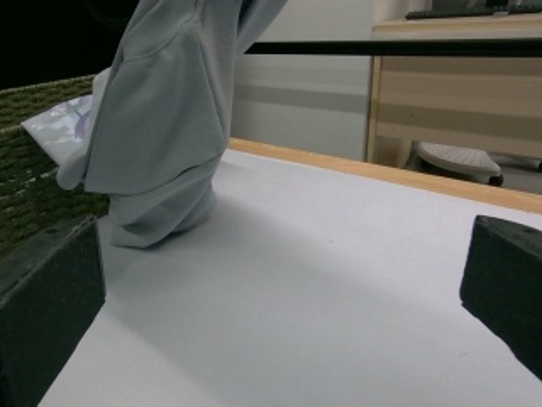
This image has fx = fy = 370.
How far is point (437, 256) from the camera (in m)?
0.313
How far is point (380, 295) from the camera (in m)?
0.275
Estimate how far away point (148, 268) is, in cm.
32.3
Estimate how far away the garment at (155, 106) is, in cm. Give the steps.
Physical span ≈ 9.5 cm
Edge pixels: (105, 88), (229, 133)
Span in pixels = √((229 - 105)² + (133 - 88)²) = 132 px
Depth = focal length × physical span / span in pixels = 370 × 9.5 / 132 = 26.6 cm
